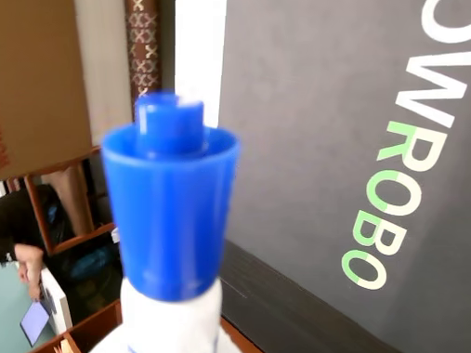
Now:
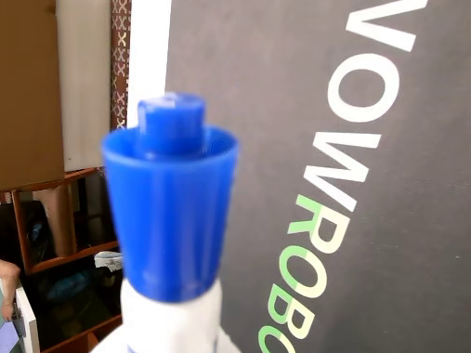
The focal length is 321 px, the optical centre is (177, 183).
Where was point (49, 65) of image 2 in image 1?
[70, 37]
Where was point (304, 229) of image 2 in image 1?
[395, 153]
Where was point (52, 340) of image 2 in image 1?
[80, 315]
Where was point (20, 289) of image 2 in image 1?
[45, 270]
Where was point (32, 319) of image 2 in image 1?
[62, 296]
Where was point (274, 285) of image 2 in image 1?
[360, 211]
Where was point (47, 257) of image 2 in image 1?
[66, 238]
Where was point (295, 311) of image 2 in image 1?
[385, 231]
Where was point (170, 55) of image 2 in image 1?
[229, 4]
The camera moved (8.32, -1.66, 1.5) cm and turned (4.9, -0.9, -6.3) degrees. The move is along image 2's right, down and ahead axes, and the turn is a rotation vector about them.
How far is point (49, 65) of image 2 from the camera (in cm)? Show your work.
In image 1: (70, 37)
Lens distortion: small
Corrected for the turn = (70, 37) rotated by (-4.9, 0.9, 6.3) degrees = (94, 60)
Shift in x = 94 - 49 = 45 px
Pixels from centre = 94 - 177 = -83 px
Depth = (focal length · move right - pixels from centre · move ahead) / shift = (321 · 8.32 - (-83) · 1.5) / 45 = (2670.72 - (-124.5)) / 45 = 2795.22 / 45 = 62.1 cm
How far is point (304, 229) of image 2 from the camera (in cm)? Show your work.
In image 1: (395, 153)
Lens distortion: small
Corrected for the turn = (395, 153) rotated by (-4.9, 0.9, 6.3) degrees = (403, 205)
Shift in x = 403 - 304 = 99 px
Pixels from centre = 403 - 177 = 226 px
Depth = (focal length · move right - pixels from centre · move ahead) / shift = (321 · 8.32 - 226 · 1.5) / 99 = (2670.72 - 339) / 99 = 2331.72 / 99 = 23.6 cm
